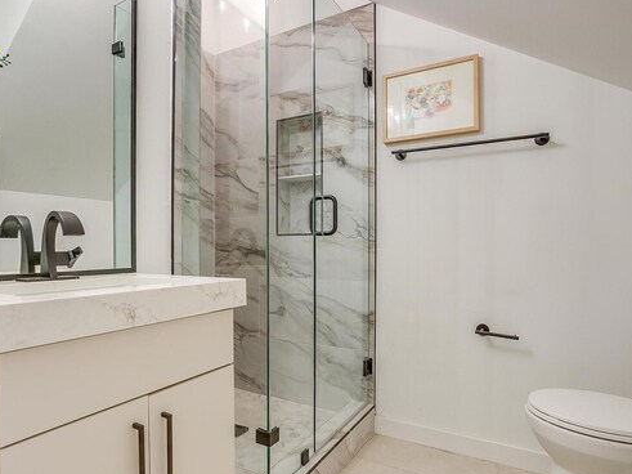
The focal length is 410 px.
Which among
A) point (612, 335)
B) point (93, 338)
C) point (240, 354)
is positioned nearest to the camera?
point (93, 338)

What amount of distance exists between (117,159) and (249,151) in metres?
0.74

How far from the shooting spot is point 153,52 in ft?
5.03

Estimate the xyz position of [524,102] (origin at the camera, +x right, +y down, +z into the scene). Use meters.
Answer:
(0.96, -0.63, 2.03)

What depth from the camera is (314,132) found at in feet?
6.52

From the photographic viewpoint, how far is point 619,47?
1.35m

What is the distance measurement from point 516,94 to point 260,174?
1.26 meters

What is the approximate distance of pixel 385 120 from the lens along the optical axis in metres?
2.31

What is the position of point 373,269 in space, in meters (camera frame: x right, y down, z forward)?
(0.32, 0.19, 2.36)

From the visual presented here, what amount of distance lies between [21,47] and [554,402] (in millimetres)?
2086

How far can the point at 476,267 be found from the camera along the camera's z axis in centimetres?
211

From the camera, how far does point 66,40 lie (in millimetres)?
1258

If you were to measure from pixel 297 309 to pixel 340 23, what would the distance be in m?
1.48

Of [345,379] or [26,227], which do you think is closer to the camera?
[26,227]

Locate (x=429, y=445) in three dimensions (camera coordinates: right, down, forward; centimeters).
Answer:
(58, 109, 217)

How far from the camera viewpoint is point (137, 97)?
1515mm

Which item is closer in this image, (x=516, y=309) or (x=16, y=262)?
(x=16, y=262)

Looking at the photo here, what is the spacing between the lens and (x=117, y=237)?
1393 mm

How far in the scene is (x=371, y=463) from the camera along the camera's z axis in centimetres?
198

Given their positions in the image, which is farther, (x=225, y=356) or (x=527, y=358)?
(x=527, y=358)

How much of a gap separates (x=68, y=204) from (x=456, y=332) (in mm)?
1844

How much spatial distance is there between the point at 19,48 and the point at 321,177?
4.21 ft

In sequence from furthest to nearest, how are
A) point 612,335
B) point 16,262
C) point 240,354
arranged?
1. point 240,354
2. point 612,335
3. point 16,262
